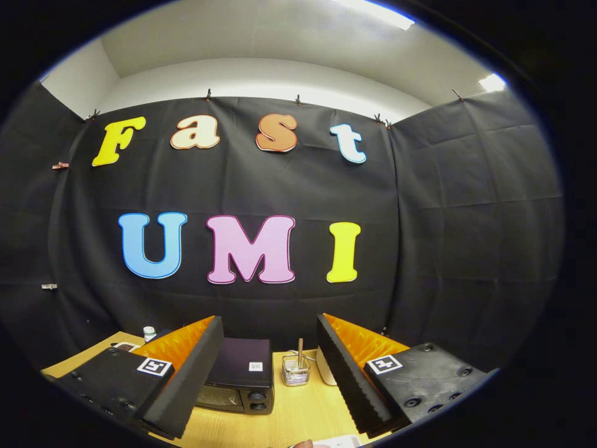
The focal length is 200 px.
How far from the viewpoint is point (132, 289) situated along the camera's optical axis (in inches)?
23.79

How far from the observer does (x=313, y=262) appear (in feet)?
2.75

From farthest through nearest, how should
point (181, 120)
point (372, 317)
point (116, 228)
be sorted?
point (372, 317) → point (181, 120) → point (116, 228)

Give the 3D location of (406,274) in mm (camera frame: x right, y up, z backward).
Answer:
(575, -289, -935)

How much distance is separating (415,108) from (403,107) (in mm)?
189

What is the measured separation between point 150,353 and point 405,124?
4.792 ft

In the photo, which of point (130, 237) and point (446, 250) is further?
point (446, 250)

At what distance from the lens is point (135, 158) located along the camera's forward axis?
663mm

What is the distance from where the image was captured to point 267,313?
0.76 metres

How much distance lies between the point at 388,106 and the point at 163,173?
5.066 ft

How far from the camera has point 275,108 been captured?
867mm

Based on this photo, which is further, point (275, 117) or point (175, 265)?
point (275, 117)

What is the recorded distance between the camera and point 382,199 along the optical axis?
0.99m

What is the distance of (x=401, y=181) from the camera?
1026 mm

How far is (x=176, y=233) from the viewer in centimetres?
70.0

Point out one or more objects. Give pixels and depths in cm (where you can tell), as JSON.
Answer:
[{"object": "clear glass holder", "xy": [296, 371]}, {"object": "small white bottle", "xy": [149, 334], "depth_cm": 46.5}, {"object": "wooden table", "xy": [304, 413]}]

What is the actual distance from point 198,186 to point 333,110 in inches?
33.98

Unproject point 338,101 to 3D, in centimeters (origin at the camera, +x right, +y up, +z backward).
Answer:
(27.4, 85.7, -102.2)
